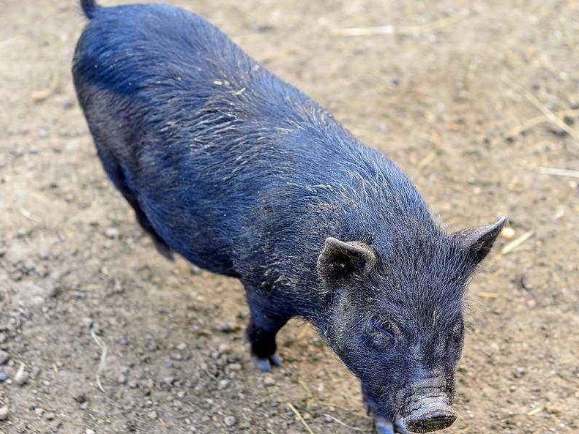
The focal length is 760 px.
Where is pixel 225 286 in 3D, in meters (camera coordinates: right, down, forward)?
(-0.42, 0.45, 4.93)

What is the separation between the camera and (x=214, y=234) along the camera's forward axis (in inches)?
157

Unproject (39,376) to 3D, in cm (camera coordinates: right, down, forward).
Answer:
(-136, 86, 418)

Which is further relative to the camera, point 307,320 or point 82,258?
point 82,258

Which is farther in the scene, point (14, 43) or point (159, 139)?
point (14, 43)

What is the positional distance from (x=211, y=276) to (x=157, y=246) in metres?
0.40

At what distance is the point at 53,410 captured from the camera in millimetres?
4032

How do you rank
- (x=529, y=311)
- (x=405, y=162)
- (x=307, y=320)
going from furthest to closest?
(x=405, y=162), (x=529, y=311), (x=307, y=320)

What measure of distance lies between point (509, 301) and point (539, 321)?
0.69 feet

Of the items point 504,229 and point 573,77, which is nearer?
point 504,229

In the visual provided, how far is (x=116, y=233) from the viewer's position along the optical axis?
5.07m

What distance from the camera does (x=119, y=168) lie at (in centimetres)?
452

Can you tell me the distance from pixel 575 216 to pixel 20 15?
4.87m

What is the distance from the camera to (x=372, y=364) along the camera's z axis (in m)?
3.35

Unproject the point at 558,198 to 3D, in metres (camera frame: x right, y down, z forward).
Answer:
(1.89, -0.13, 5.28)

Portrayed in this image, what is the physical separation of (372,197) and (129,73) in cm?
155

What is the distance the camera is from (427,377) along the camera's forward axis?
3173mm

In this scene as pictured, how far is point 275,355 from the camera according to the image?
444cm

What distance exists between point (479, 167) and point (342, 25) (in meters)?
1.93

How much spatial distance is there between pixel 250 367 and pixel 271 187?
1.23 meters

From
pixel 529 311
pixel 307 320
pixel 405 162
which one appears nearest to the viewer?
pixel 307 320

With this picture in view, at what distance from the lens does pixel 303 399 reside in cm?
426

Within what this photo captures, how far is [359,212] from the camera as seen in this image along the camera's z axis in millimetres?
3450
